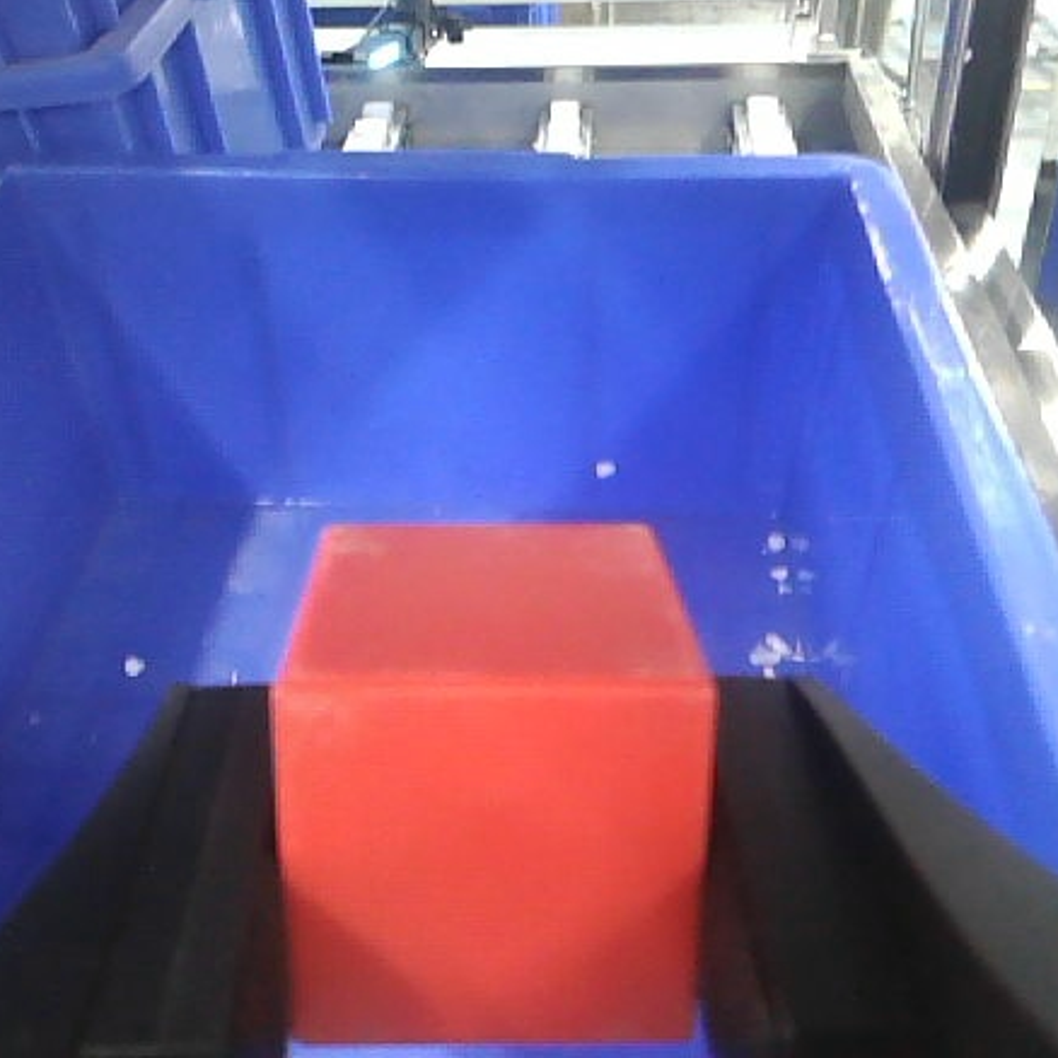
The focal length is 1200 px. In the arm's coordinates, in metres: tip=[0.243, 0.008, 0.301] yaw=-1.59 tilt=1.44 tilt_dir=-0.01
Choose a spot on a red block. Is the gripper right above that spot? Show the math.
Red block: pixel (496, 779)
Where the gripper would land: (484, 736)
Error right in the image ~ 0.001 m
Error up in the image ~ -0.020 m
Image right, in the arm's axes = (cos(yaw), sin(yaw)) = (cos(-1.59), sin(-1.59)) = (-0.019, -1.000)
Image up, in the arm's axes = (-sin(yaw), cos(yaw)) = (1.000, -0.019)
Move = error right * image right + error up * image up = 0.001 * (-0.019, -1.000) + (-0.020) * (1.000, -0.019) = (-0.020, -0.001) m
Goal = tip + move = (0.243, 0.008) + (-0.020, -0.001) = (0.223, 0.007) m
Length of the move = sqrt((-0.020)**2 + (-0.001)**2) = 0.02002 m
Lined up (within 0.02 m)? 0.02002 >= 0.02, so no
